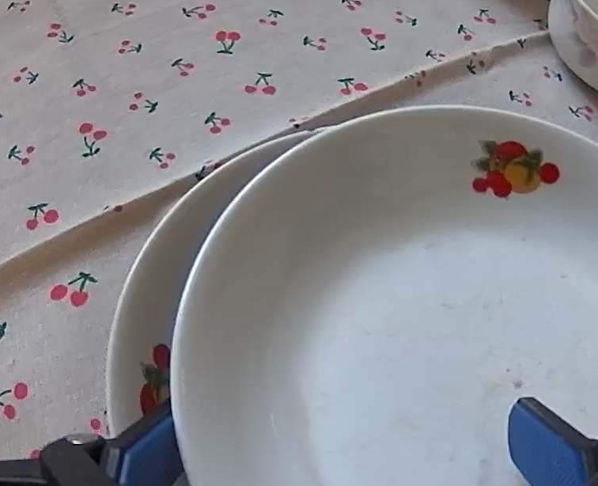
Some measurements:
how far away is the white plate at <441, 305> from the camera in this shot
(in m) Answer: roughly 0.173 m
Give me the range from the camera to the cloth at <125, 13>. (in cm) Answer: roughly 28.3 cm
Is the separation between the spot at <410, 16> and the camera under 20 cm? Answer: no
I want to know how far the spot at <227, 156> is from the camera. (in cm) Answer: roughly 24.4 cm
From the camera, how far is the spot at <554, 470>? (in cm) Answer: roughly 11.4 cm
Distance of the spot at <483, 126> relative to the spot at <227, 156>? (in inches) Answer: roughly 4.3 in
